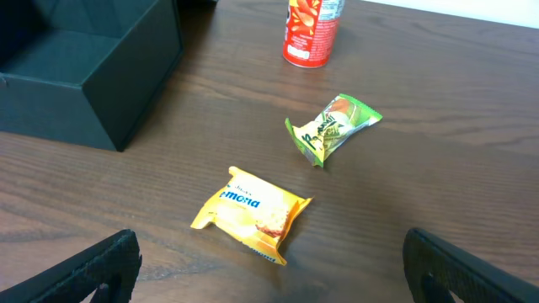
- If a detector's box for the green packet near 333,126 landed squarely on the orange packet near 250,213, is the box displaced to the right or left of where it belongs?
= left
- If you slide a card upward over the picture from the bottom, which of the orange packet near 250,213 or the green packet near 333,126 disappears later?
= the green packet
- In the camera's view, which way would the orange packet near 250,213 need to slide to line up with the green packet near 333,126: left or right?
= right
